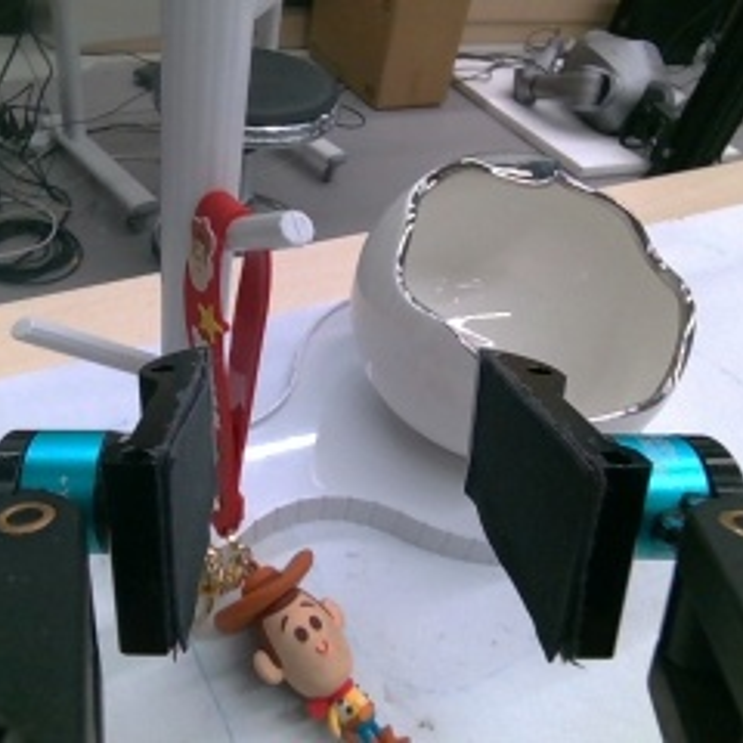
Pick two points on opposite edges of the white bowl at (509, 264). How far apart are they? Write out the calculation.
True size ≈ 13.8 cm
Opposite edges: (353, 322), (675, 276)
Size in the image = √((675 - 353)² + (322 - 276)²) = 325 px
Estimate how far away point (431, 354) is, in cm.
24.0
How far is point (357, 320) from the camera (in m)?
0.27
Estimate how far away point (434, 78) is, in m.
2.30
